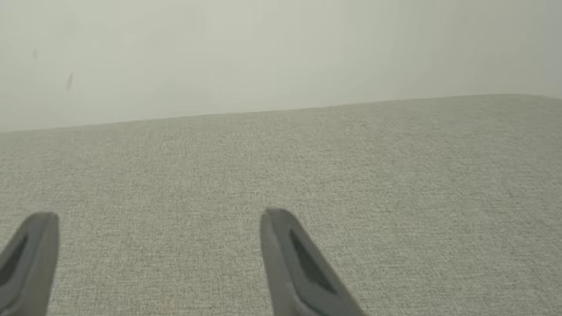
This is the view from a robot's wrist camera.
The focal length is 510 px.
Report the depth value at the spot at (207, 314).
229 millimetres
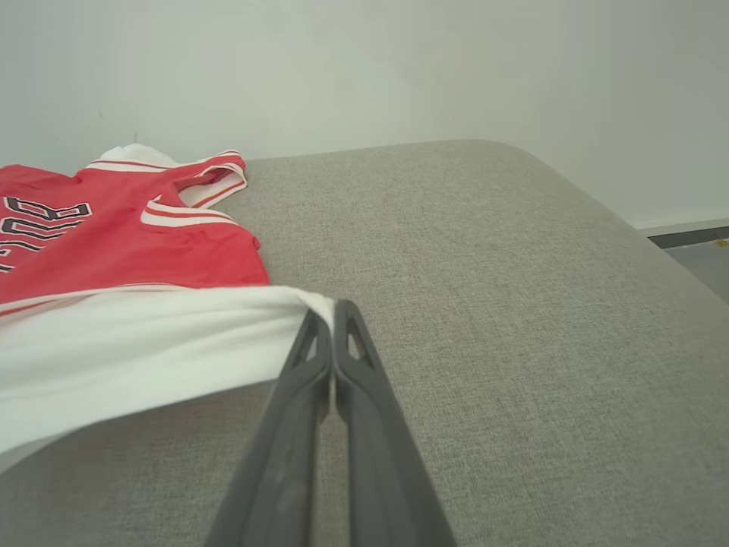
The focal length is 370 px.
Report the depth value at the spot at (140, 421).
160 millimetres
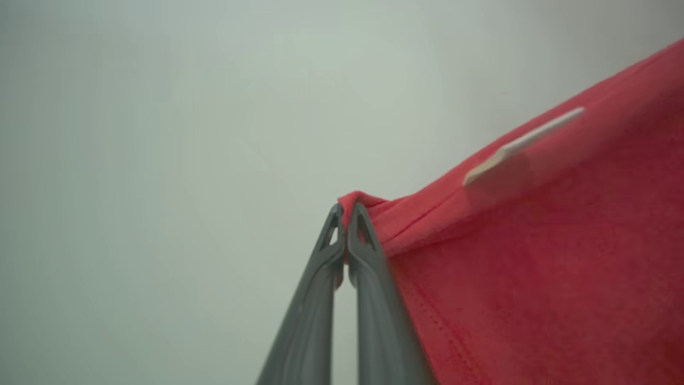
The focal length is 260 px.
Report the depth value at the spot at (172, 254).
365 millimetres
